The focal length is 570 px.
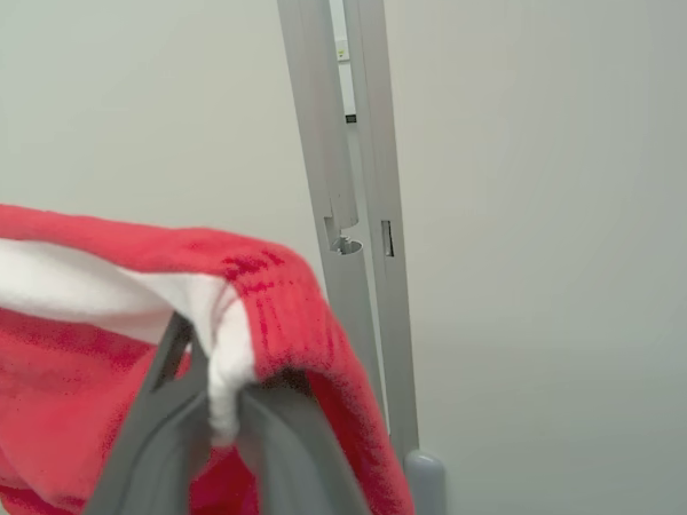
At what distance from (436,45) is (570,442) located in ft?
1.194

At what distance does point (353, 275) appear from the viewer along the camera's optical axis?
1.831 feet

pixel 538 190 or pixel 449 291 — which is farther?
pixel 449 291

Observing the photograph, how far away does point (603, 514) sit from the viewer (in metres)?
0.578

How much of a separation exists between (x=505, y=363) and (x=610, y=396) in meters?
0.081

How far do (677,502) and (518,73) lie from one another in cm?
38.8

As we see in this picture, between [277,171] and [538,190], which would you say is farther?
[277,171]

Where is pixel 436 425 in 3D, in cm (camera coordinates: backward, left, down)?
(-60.6, -9.0, 16.9)

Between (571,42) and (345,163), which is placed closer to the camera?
(571,42)

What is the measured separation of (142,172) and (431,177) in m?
0.302

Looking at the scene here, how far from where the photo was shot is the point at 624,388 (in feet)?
1.689

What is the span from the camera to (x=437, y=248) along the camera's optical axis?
516 mm

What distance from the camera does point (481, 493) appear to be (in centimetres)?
62.6

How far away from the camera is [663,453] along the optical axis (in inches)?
20.82

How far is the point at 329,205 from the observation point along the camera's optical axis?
53.2 centimetres

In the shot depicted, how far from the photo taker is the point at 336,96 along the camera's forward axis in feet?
1.577

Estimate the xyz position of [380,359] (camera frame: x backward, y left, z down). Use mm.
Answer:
(-596, -35, 104)

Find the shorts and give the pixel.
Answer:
[21, 366]
